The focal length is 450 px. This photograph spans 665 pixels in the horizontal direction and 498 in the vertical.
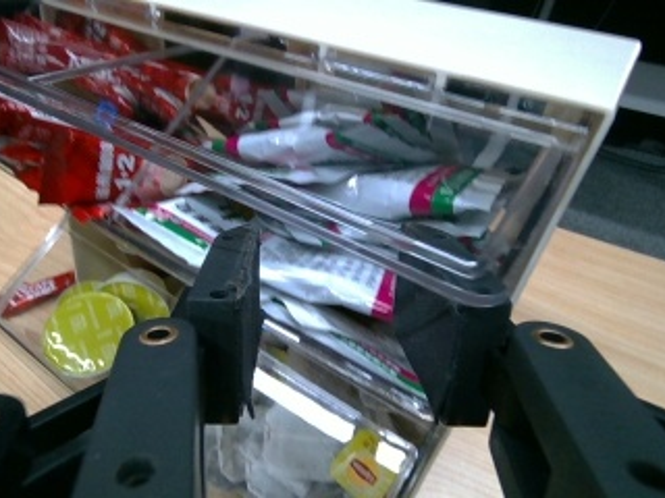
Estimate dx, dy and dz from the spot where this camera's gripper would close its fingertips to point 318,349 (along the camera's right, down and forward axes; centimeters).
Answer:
(-0.3, 2.2, 1.4)

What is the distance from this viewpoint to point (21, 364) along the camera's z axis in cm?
33.3

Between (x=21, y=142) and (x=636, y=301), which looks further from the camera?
(x=636, y=301)

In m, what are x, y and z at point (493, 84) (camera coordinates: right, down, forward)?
(0.047, -0.049, 0.137)

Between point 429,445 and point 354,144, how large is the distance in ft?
0.42

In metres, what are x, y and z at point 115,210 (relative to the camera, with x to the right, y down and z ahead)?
(-0.080, -0.014, 0.161)

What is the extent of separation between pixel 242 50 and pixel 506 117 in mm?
106

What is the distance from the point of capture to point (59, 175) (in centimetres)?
15.0

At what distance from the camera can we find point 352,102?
17.4cm

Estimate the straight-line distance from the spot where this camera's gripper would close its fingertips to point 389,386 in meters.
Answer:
0.03

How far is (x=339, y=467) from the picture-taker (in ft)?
0.73

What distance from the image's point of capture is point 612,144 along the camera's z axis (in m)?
1.91

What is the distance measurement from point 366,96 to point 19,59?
17.0cm

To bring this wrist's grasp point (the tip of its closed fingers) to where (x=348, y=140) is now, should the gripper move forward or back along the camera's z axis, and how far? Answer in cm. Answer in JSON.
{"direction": "forward", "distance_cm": 4.2}

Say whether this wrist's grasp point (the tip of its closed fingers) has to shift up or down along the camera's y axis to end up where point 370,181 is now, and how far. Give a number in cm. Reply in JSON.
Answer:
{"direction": "up", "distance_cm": 3.0}

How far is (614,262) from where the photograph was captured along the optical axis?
453mm

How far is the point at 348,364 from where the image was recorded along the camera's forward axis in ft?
0.41

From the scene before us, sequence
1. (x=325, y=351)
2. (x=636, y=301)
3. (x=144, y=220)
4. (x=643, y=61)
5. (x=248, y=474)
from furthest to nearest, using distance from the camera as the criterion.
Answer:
(x=643, y=61) → (x=636, y=301) → (x=248, y=474) → (x=144, y=220) → (x=325, y=351)

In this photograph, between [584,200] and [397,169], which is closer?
[397,169]

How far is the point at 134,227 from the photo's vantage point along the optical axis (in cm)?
15.4

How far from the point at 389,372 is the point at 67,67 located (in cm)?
19.5

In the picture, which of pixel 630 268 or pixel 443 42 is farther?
pixel 630 268

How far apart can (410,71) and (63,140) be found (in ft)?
0.39

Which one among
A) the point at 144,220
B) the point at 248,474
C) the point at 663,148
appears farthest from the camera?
the point at 663,148

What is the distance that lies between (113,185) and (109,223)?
16 millimetres

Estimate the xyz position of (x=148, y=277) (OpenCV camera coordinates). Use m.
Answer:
(-0.124, 0.019, 0.294)

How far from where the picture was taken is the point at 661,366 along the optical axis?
37.0 centimetres
